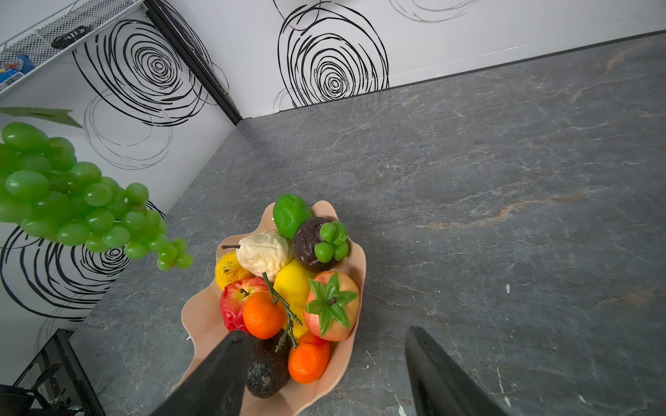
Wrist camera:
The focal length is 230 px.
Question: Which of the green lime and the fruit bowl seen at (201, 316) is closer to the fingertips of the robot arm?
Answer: the green lime

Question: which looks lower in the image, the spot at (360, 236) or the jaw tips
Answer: the jaw tips

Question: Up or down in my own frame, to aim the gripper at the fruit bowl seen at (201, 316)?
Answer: down

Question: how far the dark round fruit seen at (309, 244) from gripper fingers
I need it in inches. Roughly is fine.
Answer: roughly 6 in

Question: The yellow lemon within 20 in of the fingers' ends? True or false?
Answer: true

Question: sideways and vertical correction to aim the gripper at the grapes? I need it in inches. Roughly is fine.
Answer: left: 7 in, then up: 0 in

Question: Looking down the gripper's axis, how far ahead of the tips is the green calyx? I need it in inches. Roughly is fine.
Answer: roughly 3 in

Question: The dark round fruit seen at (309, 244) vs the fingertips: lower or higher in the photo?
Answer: higher

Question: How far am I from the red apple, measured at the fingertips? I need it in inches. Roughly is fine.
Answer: roughly 8 in

